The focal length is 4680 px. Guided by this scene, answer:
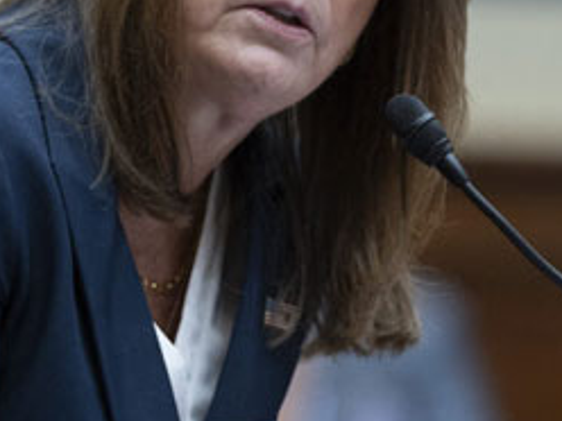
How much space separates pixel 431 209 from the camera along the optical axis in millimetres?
4064

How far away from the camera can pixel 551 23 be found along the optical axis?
11343 mm

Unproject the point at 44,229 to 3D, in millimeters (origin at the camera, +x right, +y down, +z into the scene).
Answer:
(-162, 13, 3203)

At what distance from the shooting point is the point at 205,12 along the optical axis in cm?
342

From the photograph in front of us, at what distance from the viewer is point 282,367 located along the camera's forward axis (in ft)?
12.2

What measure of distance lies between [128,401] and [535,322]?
8085mm

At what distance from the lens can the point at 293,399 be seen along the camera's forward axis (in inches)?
330

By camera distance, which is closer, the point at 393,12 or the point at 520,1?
the point at 393,12

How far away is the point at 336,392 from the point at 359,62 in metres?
5.60

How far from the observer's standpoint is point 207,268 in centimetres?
371

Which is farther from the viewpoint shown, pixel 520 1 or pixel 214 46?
pixel 520 1

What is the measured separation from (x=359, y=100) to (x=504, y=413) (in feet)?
24.3

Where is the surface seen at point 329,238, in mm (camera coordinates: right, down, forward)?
(41, 24, 3902)

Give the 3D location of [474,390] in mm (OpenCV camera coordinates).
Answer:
(432, 401, 10428)

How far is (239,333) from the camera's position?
3.62m

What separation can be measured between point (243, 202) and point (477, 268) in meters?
7.42

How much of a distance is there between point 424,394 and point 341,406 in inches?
9.9

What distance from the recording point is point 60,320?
320 centimetres

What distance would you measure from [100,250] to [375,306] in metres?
0.65

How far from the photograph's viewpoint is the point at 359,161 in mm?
3950
